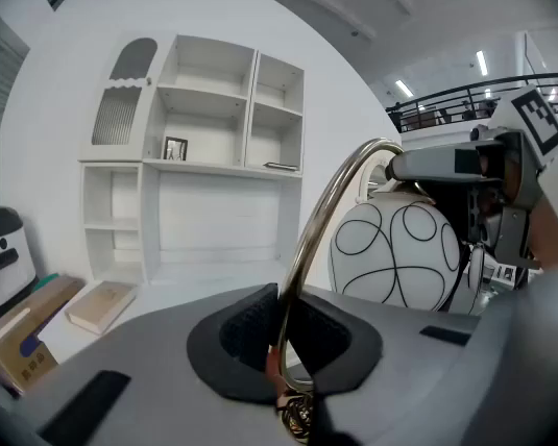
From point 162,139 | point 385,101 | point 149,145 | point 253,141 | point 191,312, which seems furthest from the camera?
point 385,101

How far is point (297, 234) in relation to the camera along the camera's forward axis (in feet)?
2.649

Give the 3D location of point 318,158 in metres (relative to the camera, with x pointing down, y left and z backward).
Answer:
(-0.457, -0.286, -1.048)

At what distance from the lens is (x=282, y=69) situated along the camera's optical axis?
2.060 feet

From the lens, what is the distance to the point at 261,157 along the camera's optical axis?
2.862ft

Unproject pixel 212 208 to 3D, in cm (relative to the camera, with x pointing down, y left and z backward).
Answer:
(-7.3, 36.5, -81.9)

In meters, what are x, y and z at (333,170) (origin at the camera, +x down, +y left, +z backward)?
(-0.399, -0.417, -1.124)

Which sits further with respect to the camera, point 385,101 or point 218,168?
point 385,101

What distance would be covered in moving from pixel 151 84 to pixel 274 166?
0.623 metres

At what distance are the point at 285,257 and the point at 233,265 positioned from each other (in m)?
0.303

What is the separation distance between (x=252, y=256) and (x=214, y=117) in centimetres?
84.3

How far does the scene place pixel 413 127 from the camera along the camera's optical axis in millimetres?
2872

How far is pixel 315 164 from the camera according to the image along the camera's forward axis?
3.414 ft

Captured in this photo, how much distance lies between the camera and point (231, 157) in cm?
80.1

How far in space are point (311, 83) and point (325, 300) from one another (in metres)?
1.397

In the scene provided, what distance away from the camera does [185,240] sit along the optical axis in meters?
0.781

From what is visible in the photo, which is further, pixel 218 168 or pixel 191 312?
pixel 218 168

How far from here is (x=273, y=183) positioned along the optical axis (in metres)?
0.939

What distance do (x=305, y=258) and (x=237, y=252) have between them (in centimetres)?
87.6

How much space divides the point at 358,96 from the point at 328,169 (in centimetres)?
92.4

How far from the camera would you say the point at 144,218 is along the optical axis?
0.515 metres

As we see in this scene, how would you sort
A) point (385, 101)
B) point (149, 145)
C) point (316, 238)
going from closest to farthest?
point (316, 238), point (149, 145), point (385, 101)
